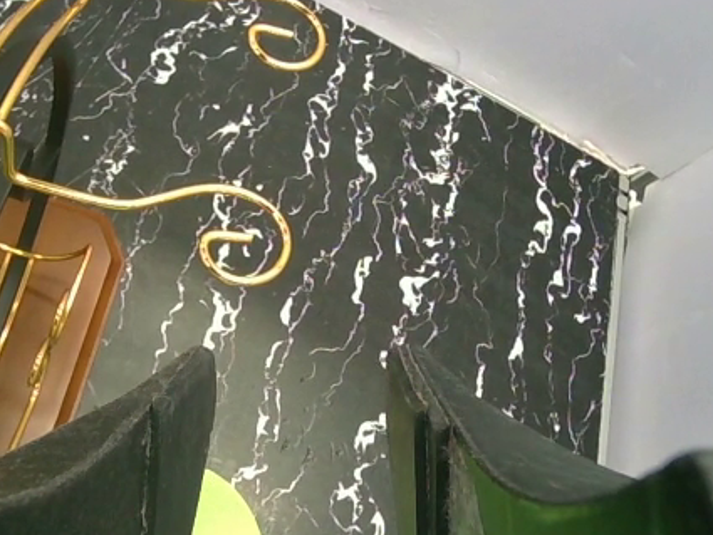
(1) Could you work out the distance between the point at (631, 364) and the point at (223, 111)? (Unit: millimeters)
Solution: About 496mm
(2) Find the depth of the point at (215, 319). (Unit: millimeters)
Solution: About 544mm
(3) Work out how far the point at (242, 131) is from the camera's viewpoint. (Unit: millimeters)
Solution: About 627mm
